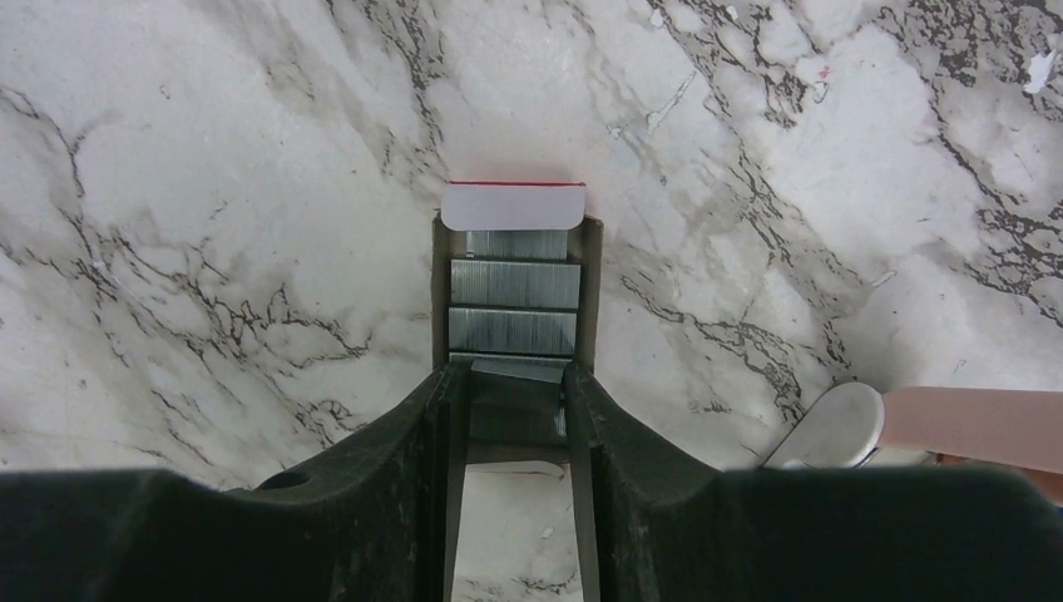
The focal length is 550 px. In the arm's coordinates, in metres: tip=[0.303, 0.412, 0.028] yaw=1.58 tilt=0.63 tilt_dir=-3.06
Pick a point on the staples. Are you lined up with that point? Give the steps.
Staples: at (513, 331)
Spot straight below the gripper: (515, 373)
Gap right in the image ≈ -0.001 m
Gap up in the image ≈ 0.012 m
Image right, in the arm's axes = (cos(yaw), sin(yaw)) = (cos(1.58), sin(1.58)) = (-0.009, 1.000)
Image up, in the arm's axes = (-sin(yaw), cos(yaw)) = (-1.000, -0.009)
Move = gap right × image right + gap up × image up = -0.001 × (-0.009, 1.000) + 0.012 × (-1.000, -0.009) = (-0.012, -0.001) m
Goal = tip + move = (0.303, 0.412) + (-0.012, -0.001) = (0.291, 0.411) m
Length of the move = √((-0.012)² + (-0.001)²) = 0.012 m
Lined up (within 0.02 m)? 0.012 < 0.02, so yes
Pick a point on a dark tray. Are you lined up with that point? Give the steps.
Dark tray: at (439, 289)
Spot straight below the gripper: (515, 373)
Gap right in the image ≈ -0.021 m
Gap up in the image ≈ 0.023 m
Image right, in the arm's axes = (cos(yaw), sin(yaw)) = (cos(1.58), sin(1.58)) = (-0.009, 1.000)
Image up, in the arm's axes = (-sin(yaw), cos(yaw)) = (-1.000, -0.009)
Move = gap right × image right + gap up × image up = -0.021 × (-0.009, 1.000) + 0.023 × (-1.000, -0.009) = (-0.023, -0.021) m
Goal = tip + move = (0.303, 0.412) + (-0.023, -0.021) = (0.280, 0.391) m
Length of the move = √((-0.023)² + (-0.021)²) = 0.031 m
Lined up (within 0.02 m)? 0.031 ≥ 0.02, so no
